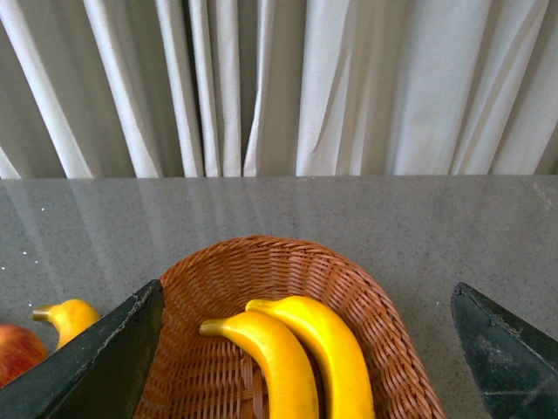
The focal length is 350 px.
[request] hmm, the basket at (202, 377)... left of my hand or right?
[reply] left
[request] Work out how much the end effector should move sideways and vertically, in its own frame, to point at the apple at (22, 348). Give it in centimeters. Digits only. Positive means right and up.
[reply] -22.3, -17.2
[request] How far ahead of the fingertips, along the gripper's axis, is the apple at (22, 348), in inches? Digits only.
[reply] 4.6
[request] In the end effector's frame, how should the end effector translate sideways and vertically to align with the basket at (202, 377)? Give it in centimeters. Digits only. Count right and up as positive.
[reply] -7.8, -21.8
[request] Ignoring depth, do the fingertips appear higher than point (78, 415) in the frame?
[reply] yes
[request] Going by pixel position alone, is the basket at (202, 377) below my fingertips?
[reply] yes
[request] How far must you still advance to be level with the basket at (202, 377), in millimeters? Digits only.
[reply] 122
